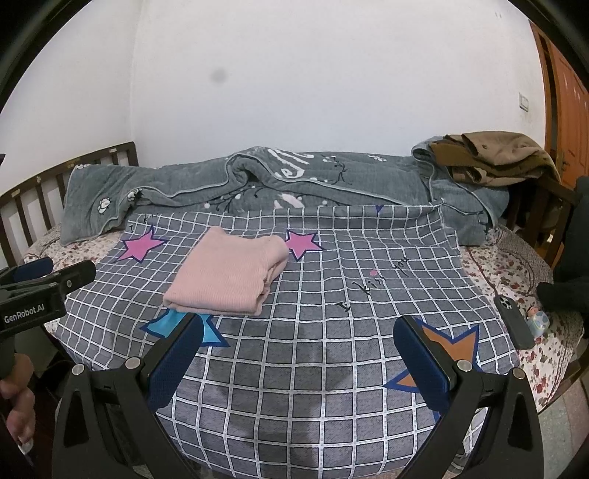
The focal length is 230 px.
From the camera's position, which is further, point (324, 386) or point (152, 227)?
point (152, 227)

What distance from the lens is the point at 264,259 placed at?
414mm

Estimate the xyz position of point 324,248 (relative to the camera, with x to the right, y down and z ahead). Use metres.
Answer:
(0.062, -0.006, 0.557)

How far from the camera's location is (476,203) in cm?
53.5

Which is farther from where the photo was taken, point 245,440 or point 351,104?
point 351,104

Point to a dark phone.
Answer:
[514, 321]

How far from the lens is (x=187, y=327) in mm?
86

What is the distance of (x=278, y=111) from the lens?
88.4 centimetres

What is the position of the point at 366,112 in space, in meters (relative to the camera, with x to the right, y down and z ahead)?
(0.295, -0.610, 0.838)

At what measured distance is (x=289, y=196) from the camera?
26.42 inches

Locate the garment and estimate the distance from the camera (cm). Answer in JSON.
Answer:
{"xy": [228, 276], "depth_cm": 37.2}

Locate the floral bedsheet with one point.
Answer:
(530, 354)

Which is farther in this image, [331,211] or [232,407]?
[331,211]

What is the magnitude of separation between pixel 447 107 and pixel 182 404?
1.369 meters

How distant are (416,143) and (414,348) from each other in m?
1.074

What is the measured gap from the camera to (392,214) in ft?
1.948

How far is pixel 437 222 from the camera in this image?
22.49 inches

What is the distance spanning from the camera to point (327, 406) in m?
0.241

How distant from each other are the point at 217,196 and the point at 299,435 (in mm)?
678

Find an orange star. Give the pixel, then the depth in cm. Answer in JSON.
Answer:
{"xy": [453, 346], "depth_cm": 27.2}

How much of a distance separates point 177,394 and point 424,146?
2.831 ft
